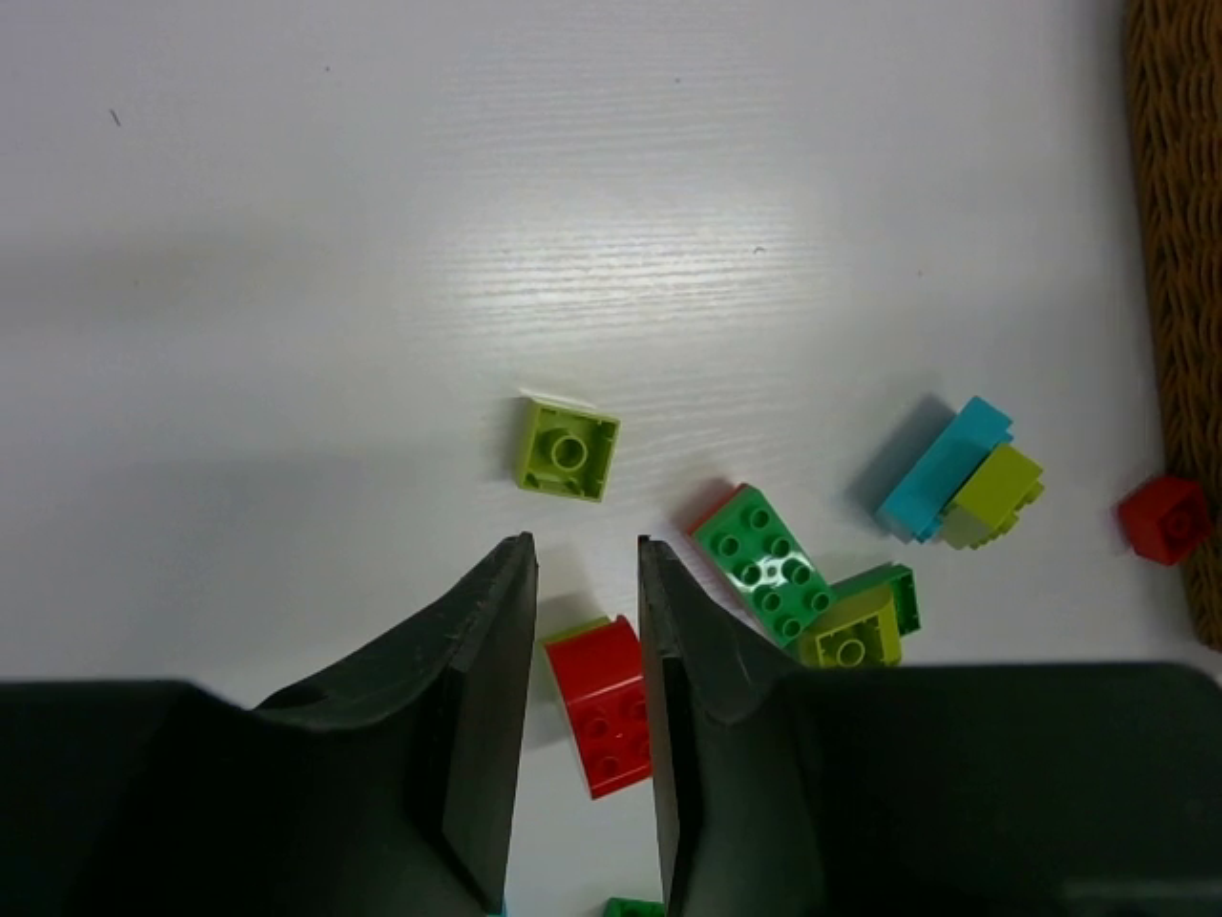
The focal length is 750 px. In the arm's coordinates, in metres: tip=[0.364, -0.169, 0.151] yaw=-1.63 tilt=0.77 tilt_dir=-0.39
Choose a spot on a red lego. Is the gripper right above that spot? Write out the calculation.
Red lego: pixel (1163, 518)
Where the gripper would land: (485, 456)
Gap right in the picture ≈ 0.331 m
Gap up in the picture ≈ -0.047 m
Picture right, in the arm's axes = (cos(yaw), sin(yaw)) = (cos(-1.63), sin(-1.63)) = (-0.059, -0.998)
Picture up, in the arm's axes = (-sin(yaw), cos(yaw)) = (0.998, -0.059)
Move = gap right × picture right + gap up × picture up = 0.331 × (-0.059, -0.998) + (-0.047) × (0.998, -0.059) = (-0.066, -0.328) m
Target = tip + move = (0.364, -0.169) + (-0.066, -0.328) = (0.298, -0.497) m
Distance to move = √((-0.066)² + (-0.328)²) = 0.335 m
Lined up (within 0.02 m)? 0.335 ≥ 0.02, so no
